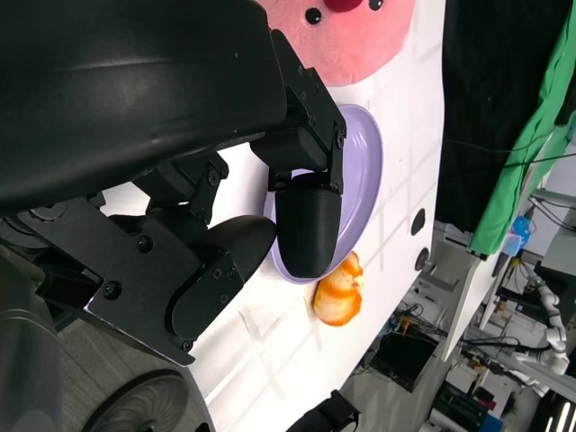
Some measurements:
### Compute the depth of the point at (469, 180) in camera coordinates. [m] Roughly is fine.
About 0.95 m.

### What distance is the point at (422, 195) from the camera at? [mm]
About 682 mm.

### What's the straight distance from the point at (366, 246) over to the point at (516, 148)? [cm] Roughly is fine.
About 54 cm.

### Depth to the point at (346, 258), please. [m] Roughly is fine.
About 0.49 m.

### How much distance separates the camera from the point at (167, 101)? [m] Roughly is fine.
About 0.06 m.

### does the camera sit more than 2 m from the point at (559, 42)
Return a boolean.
False

